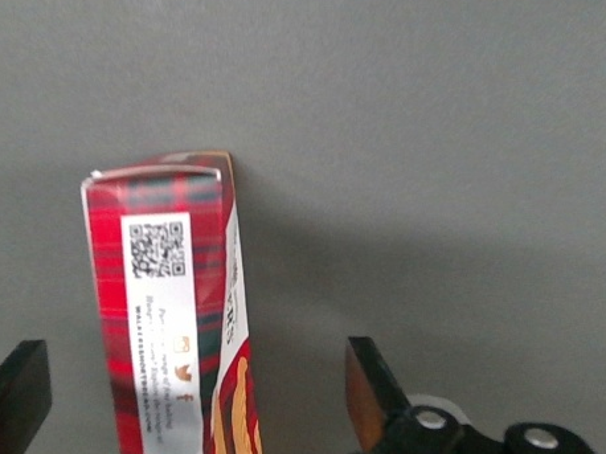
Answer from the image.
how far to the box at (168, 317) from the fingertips Around 20 mm to the box at (168, 317).
